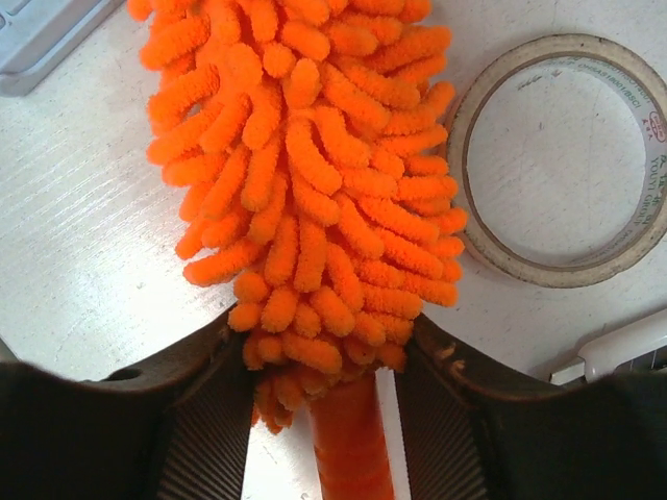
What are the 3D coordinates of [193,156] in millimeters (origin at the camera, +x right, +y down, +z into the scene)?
(-40, -28, 118)

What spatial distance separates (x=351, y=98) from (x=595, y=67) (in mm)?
109

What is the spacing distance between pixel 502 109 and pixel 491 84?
0.011m

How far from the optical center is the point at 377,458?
0.435 ft

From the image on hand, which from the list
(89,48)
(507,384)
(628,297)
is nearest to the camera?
(507,384)

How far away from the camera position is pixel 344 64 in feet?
0.368

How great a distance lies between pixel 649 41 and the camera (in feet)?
0.516

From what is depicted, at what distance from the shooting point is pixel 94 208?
14.5cm

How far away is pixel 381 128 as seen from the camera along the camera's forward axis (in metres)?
0.116

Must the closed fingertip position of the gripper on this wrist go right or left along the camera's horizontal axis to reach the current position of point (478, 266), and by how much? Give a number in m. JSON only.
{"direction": "right", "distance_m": 0.058}

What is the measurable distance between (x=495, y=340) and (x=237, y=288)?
0.344 ft

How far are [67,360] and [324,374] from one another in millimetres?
100

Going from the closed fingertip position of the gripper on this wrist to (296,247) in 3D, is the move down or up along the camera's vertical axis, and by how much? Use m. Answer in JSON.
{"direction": "up", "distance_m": 0.019}

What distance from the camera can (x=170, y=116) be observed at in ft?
0.387

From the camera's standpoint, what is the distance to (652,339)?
156 mm

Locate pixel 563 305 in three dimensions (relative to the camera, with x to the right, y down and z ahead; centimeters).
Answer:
(9.1, 2.0, 16.2)

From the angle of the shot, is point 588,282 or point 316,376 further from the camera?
point 588,282

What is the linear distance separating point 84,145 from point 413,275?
12.1 centimetres

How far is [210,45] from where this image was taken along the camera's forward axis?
0.116 m

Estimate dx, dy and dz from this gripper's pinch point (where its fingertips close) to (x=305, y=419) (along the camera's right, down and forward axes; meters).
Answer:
(-0.009, 0.045, 0.007)

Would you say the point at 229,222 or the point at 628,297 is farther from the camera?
the point at 628,297

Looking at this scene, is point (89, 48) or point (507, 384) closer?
point (507, 384)

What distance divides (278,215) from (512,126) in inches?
3.94

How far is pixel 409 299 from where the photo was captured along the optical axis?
0.118 metres

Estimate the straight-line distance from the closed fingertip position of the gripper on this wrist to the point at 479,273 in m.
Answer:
0.060

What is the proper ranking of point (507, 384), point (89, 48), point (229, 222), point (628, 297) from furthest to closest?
1. point (628, 297)
2. point (89, 48)
3. point (229, 222)
4. point (507, 384)

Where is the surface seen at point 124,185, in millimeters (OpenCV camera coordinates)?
(-74, -24, 145)
